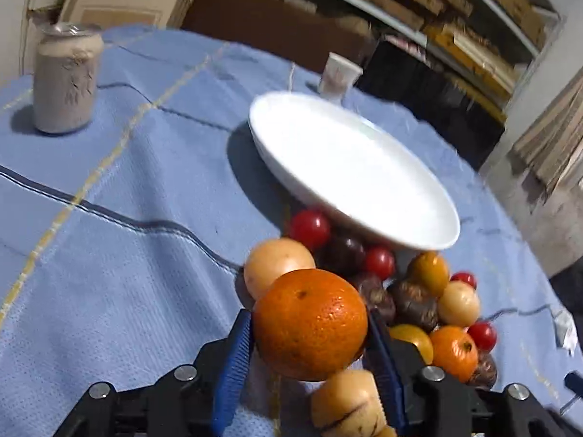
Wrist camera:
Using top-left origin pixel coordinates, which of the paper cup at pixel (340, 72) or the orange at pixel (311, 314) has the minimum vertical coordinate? the paper cup
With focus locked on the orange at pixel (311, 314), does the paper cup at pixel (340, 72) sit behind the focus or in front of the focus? behind the focus
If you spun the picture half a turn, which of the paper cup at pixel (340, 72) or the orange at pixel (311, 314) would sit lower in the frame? the paper cup
